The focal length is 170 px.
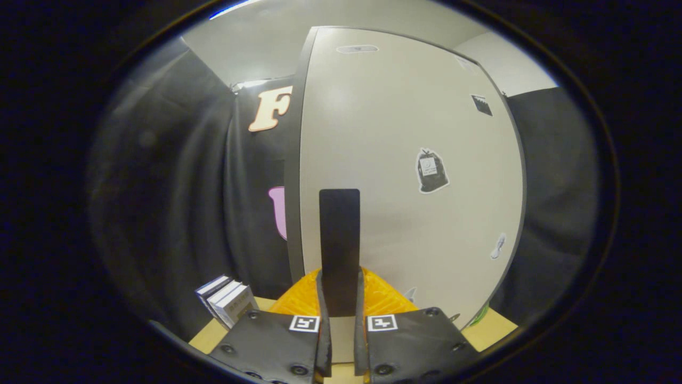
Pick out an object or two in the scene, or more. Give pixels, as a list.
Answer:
- shoe cabinet door (405, 213)

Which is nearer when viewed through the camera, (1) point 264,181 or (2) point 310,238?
(2) point 310,238

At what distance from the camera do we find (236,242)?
2.335 ft

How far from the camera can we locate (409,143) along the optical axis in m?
0.180

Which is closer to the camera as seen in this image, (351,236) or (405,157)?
(351,236)

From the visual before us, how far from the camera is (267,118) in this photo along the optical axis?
76.6cm

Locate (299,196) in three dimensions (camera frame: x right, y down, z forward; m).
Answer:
(-0.048, -0.003, 0.181)

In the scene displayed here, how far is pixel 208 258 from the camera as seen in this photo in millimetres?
516

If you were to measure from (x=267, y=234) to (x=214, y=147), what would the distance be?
55.7 cm

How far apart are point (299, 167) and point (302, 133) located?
0.048 metres

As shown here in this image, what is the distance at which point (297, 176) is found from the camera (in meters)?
0.182

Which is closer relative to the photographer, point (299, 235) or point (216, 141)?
point (299, 235)

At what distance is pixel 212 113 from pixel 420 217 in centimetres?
99.4

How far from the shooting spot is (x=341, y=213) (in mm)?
120

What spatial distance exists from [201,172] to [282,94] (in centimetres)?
64.7

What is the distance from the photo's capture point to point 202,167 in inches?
21.96

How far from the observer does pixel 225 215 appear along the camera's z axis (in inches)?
27.66

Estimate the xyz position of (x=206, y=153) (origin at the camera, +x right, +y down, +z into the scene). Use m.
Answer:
(-0.626, -0.234, 0.582)
